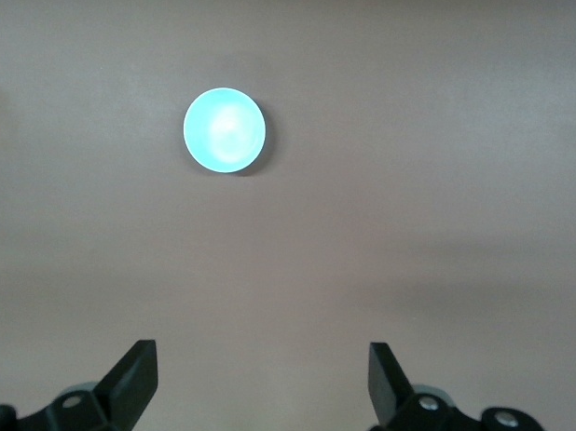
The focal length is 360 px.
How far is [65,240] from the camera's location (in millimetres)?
605

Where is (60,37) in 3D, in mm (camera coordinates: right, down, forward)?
(-350, -273, 553)

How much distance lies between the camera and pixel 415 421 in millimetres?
96

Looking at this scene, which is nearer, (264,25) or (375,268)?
(264,25)

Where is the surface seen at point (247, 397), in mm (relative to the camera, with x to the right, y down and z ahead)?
(-72, 323, 636)

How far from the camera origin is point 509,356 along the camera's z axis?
0.599 metres

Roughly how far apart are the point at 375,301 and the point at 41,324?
583 mm

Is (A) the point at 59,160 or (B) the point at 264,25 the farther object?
(A) the point at 59,160

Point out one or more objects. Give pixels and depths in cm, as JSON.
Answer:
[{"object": "light blue bowl", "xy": [225, 128], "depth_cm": 55.6}]

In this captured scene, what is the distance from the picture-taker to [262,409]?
25.12 inches

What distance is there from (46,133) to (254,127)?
13.41 inches

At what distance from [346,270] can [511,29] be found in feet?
1.424

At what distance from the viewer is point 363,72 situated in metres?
0.540

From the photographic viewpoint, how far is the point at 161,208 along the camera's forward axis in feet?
1.932

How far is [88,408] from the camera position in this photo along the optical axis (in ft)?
0.343

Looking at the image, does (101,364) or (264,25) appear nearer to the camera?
(264,25)

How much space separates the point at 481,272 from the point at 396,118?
0.284 metres

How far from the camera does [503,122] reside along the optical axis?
1.776 ft
